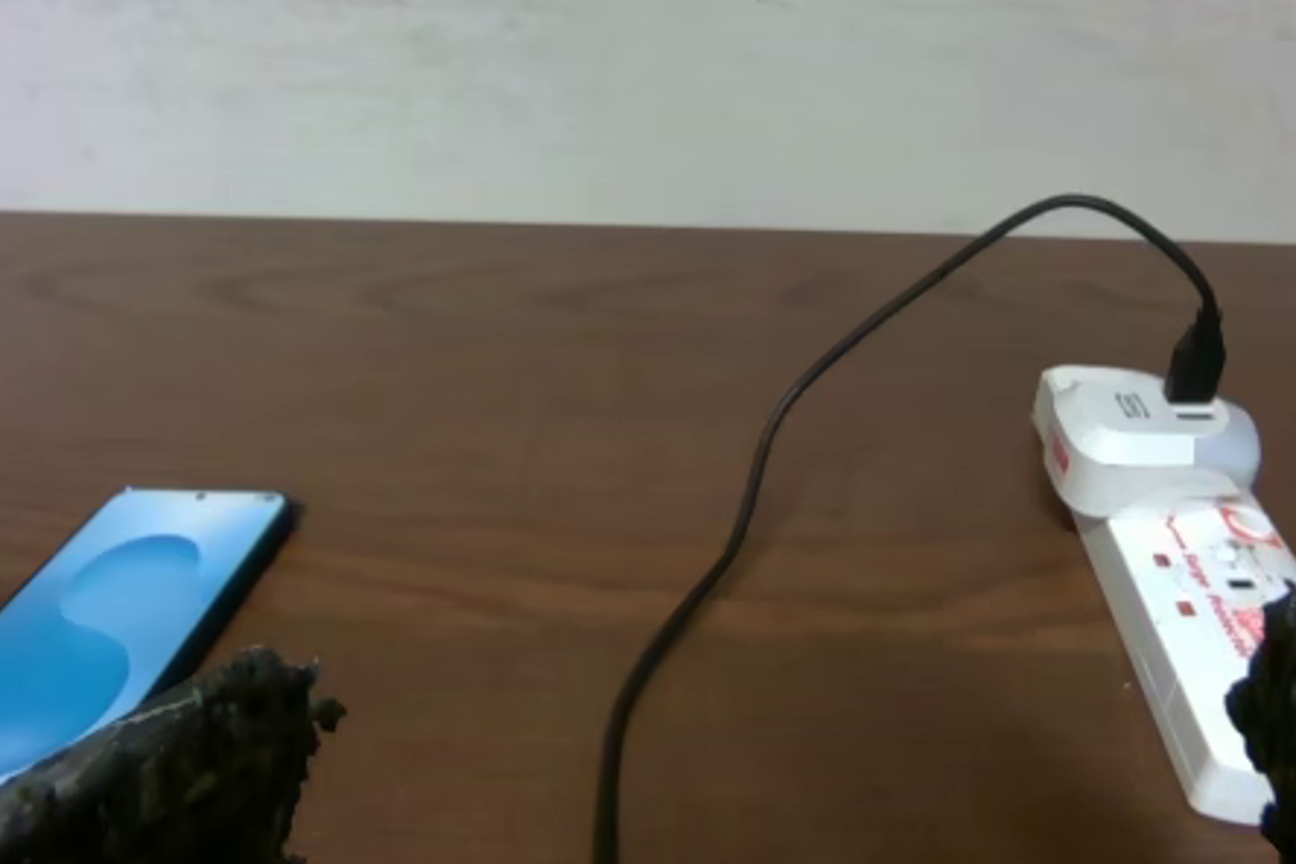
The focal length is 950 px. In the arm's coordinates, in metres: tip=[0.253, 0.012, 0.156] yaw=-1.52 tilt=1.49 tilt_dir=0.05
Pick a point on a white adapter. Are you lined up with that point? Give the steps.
White adapter: at (1154, 462)
Spot straight below the gripper: below the image
Error right in the image ≈ 0.144 m
Error up in the image ≈ 0.212 m
Image right, in the arm's axes = (cos(yaw), sin(yaw)) = (cos(-1.52), sin(-1.52)) = (0.051, -0.999)
Image up, in the arm's axes = (-sin(yaw), cos(yaw)) = (0.999, 0.051)
Move = error right × image right + error up × image up = 0.144 × (0.051, -0.999) + 0.212 × (0.999, 0.051) = (0.219, -0.133) m
Goal = tip + move = (0.253, 0.012) + (0.219, -0.133) = (0.472, -0.121) m
Distance to move = √(0.219² + (-0.133)²) = 0.256 m
Lined up (within 0.02 m)? 0.256 ≥ 0.02, so no
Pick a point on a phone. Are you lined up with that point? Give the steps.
Phone: at (103, 629)
Spot straight below the gripper: below the image
Error right in the image ≈ -0.213 m
Error up in the image ≈ 0.162 m
Image right, in the arm's axes = (cos(yaw), sin(yaw)) = (cos(-1.52), sin(-1.52)) = (0.051, -0.999)
Image up, in the arm's axes = (-sin(yaw), cos(yaw)) = (0.999, 0.051)
Move = error right × image right + error up × image up = -0.213 × (0.051, -0.999) + 0.162 × (0.999, 0.051) = (0.151, 0.221) m
Goal = tip + move = (0.253, 0.012) + (0.151, 0.221) = (0.404, 0.233) m
Distance to move = √(0.151² + 0.221²) = 0.268 m
Lined up (within 0.02 m)? 0.268 ≥ 0.02, so no
